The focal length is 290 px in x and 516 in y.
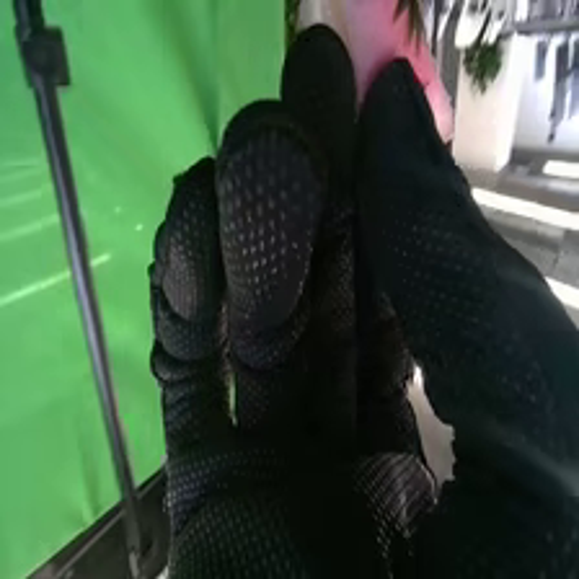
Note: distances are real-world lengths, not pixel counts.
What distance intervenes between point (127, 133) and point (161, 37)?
23.8 cm

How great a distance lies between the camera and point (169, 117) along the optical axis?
113.7cm

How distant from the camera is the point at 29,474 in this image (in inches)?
38.01

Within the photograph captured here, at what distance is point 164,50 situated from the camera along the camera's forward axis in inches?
42.78

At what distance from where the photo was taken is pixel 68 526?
3.546 ft

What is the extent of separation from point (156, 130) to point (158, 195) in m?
0.14

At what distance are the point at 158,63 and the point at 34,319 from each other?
0.64 m

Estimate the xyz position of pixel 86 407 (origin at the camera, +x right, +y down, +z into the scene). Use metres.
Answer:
(-0.759, 0.248, 1.068)

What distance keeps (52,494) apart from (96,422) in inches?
7.05

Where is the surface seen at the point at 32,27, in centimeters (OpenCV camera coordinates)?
(-24.3, -13.7, 27.1)

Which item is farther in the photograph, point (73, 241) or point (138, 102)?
point (138, 102)

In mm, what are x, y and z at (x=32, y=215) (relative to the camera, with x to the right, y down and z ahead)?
(-796, -124, 886)

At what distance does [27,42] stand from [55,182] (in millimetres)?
74

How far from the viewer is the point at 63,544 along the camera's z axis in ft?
3.53

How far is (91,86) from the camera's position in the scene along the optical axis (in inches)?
36.90

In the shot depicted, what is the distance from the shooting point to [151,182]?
1122 millimetres

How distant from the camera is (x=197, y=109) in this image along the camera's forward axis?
4.022ft

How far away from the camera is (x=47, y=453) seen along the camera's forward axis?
1.00 meters

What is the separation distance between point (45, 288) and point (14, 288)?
2.80 inches

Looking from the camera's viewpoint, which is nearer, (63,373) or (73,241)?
(73,241)

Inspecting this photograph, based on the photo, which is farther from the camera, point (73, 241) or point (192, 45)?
point (192, 45)
